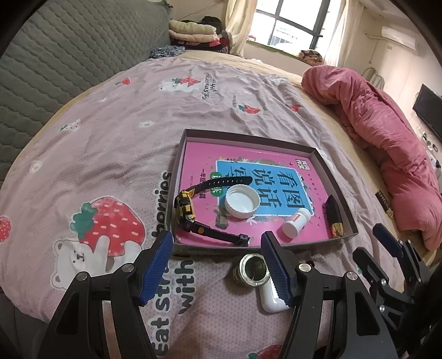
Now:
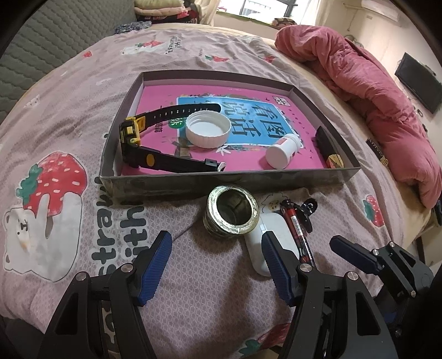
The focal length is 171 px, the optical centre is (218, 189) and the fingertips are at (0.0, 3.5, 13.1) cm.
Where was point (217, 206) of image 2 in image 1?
[245, 267]
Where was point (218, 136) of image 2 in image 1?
[249, 212]
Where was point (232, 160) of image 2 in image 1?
[258, 230]
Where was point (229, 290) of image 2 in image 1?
[244, 319]
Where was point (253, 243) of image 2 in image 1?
[264, 291]
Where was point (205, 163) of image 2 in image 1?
[239, 238]
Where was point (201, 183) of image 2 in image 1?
[236, 251]
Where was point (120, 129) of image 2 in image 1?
[177, 202]
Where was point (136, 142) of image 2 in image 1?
[192, 218]
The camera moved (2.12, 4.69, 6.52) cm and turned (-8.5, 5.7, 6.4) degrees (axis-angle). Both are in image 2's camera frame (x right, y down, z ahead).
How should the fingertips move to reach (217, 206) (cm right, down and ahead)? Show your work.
Same point in image 1: (245, 267)
Lens distortion: too large to triangulate
Estimated depth ≈ 12.9 cm
Right of the camera = (x − centre x) × depth / focal length = (217 − 218) × 12.9 / 171 = -0.1 cm
Down from the camera = (y − centre y) × depth / focal length = (206 − 189) × 12.9 / 171 = 1.3 cm
Offset = (right, down, depth) − fingertips = (-0.1, 1.3, 12.9) − (0.0, 3.5, 13.1) = (-0.1, -2.2, -0.2) cm
Is that point where the fingertips would close? no
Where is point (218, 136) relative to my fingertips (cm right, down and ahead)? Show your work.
Same point in image 1: (249, 212)
Lens distortion: small
With the camera's turn undone = (249, 212) rotated by (8.5, -5.7, -6.4) degrees = (232, 184)
Shift in y = 184 − 136 = 48 px
Pixels from centre = 184 − 189 = -5 px
Depth = (focal length × move down − pixels from centre × move ahead) / shift = (171 × 4.69 − (-5) × 6.52) / 48 = (801.99 − (-32.6)) / 48 = 834.59 / 48 = 17.4 cm
Right of the camera = (x − centre x) × depth / focal length = (218 − 218) × 17.4 / 171 = 0.0 cm
Down from the camera = (y − centre y) × depth / focal length = (136 − 189) × 17.4 / 171 = -5.4 cm
Offset = (right, down, depth) − fingertips = (0.0, -5.4, 17.4) − (0.0, 3.5, 13.1) = (0.0, -8.9, 4.3) cm
Is that point where the fingertips would close? no
